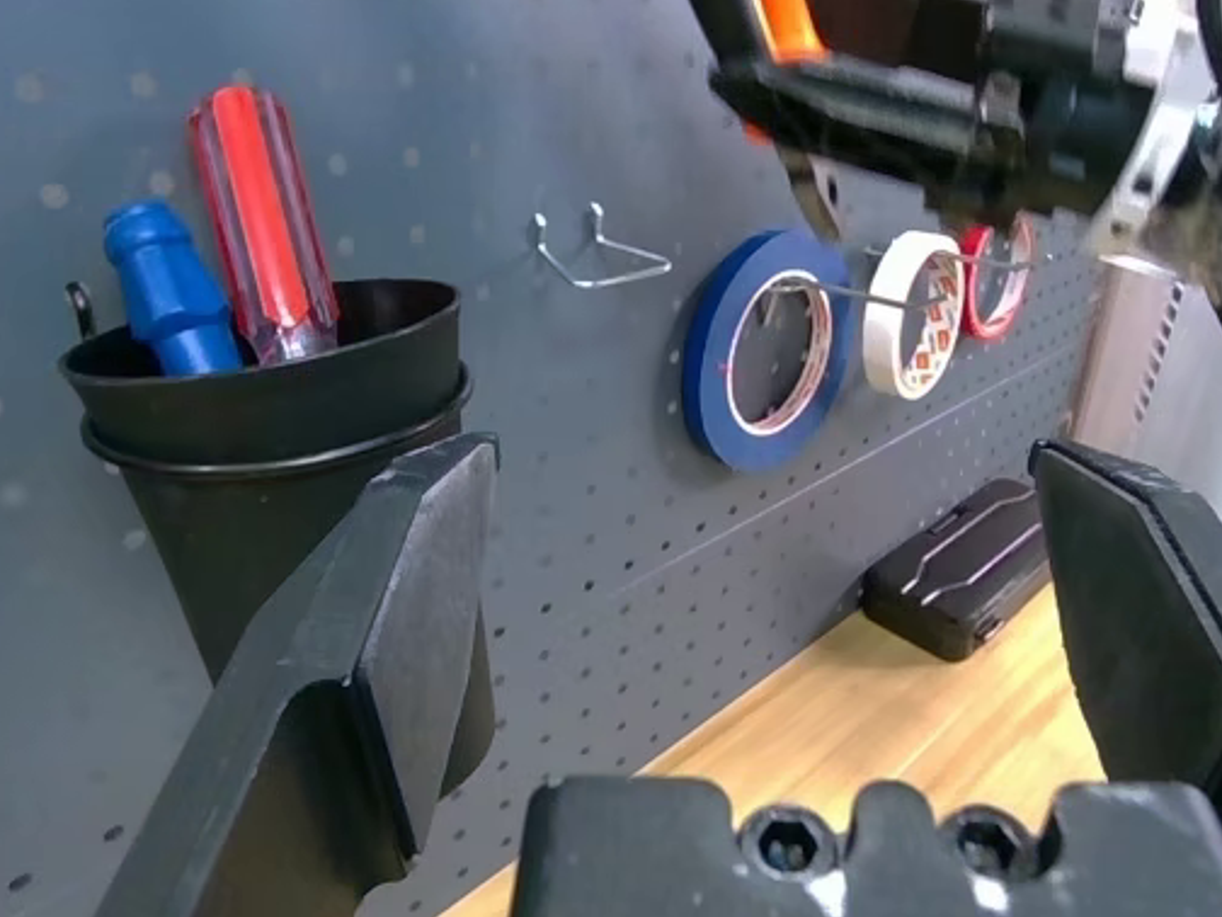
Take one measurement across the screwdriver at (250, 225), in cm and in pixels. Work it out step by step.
Actual span ≈ 2.2 cm
Opposite edges: (216, 234), (308, 211)
Span in the image = √((308 − 216)² + (234 − 211)²) = 95 px
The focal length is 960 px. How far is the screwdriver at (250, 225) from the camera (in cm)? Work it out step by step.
Depth = focal length × actual span ÷ span in the image = 960 × 2.2 ÷ 95 = 22.2 cm
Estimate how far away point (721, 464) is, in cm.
46.8
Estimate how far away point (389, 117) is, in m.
0.29
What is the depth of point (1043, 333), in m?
0.74
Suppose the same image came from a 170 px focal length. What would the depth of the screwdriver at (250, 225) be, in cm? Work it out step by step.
Depth = focal length × actual span ÷ span in the image = 170 × 2.2 ÷ 95 = 3.9 cm
